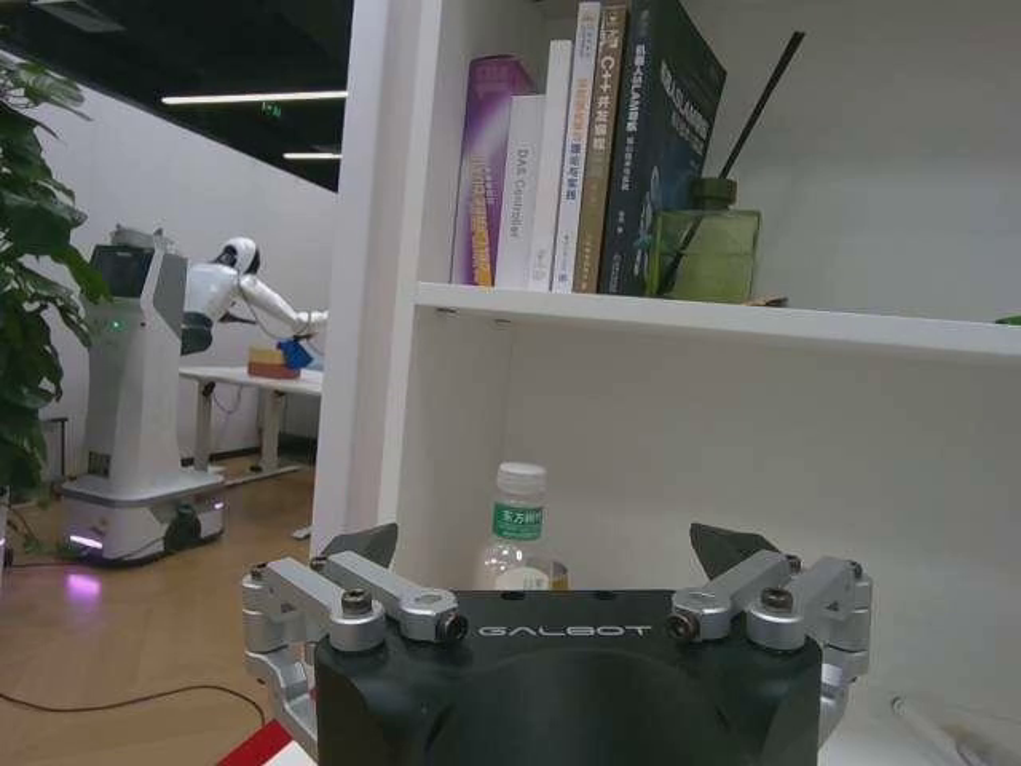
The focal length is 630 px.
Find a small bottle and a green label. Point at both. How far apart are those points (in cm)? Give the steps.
Small bottle: pixel (508, 562), depth: about 49.4 cm
Green label: pixel (516, 522), depth: about 49.5 cm
Difference across the image: about 3.2 cm
Depth difference = 49.5 - 49.4 = 0.1 cm
Distance = sqrt(difference across the image^2 + depth difference^2) = sqrt(3.2^2 + 0.1^2) = 3.2 cm
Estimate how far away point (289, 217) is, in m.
4.852
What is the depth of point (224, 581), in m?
2.430
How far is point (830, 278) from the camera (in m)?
0.610
